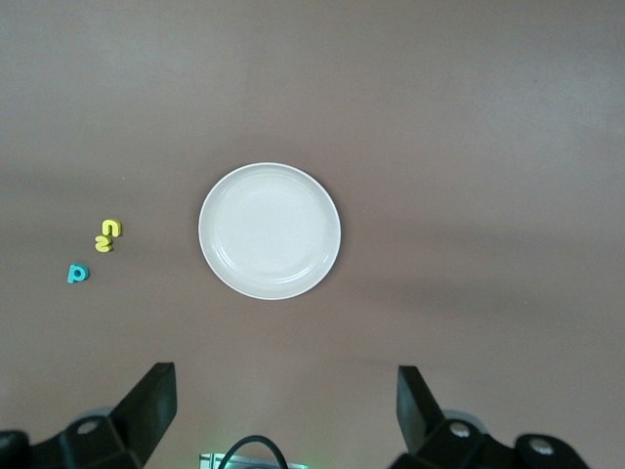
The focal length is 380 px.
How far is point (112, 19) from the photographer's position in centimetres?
48.0

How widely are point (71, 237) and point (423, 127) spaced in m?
0.535

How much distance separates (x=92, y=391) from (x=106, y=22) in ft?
1.878

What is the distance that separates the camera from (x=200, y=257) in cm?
56.7

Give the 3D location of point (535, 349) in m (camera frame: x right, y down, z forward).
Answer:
(0.349, 0.179, 0.593)

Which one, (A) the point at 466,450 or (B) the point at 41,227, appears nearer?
(A) the point at 466,450

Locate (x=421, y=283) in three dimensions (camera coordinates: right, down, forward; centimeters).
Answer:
(16.0, 7.2, 56.9)

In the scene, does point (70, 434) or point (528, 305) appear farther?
point (528, 305)

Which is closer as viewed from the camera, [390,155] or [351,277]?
[390,155]

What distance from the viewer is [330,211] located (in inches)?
20.59

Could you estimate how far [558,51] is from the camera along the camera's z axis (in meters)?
0.478

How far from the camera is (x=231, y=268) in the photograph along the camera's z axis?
0.562 m

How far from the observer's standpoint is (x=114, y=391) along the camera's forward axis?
0.637 metres

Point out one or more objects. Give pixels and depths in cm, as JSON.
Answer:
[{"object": "beige plate", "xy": [270, 232], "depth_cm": 54.9}]

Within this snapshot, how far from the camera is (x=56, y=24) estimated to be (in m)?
0.483

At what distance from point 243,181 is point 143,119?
15.9 cm

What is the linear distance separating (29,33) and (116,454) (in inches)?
23.57

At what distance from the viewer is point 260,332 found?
0.599 metres
